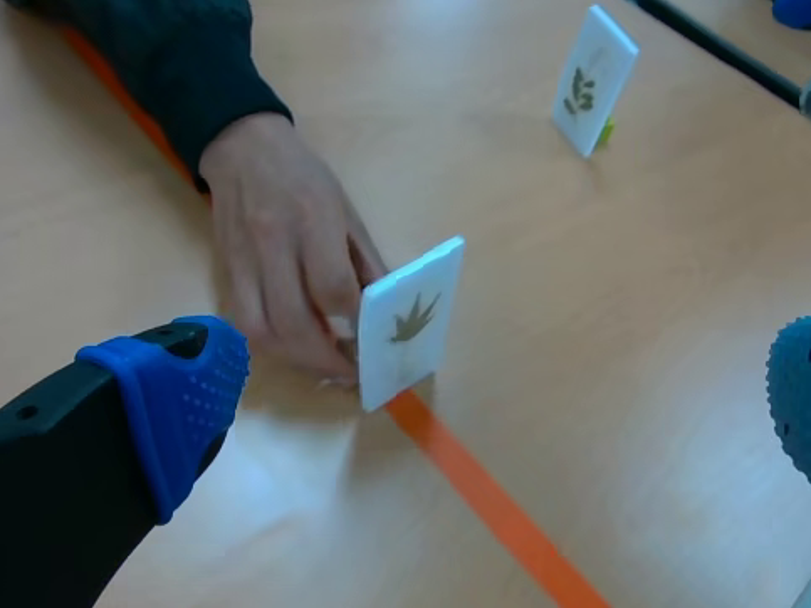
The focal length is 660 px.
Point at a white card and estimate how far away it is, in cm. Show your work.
Position in the image: (601, 62)
Opposite edges: (568, 138), (616, 24)
Apparent size = √((616 - 568)² + (138 - 24)²) = 124 px
Real size ≈ 9.4 cm
Depth = focal length × real size / apparent size = 660 × 9.4 / 124 = 50.0 cm
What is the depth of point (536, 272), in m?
0.42
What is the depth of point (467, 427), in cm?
34.1
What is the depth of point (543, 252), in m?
0.44
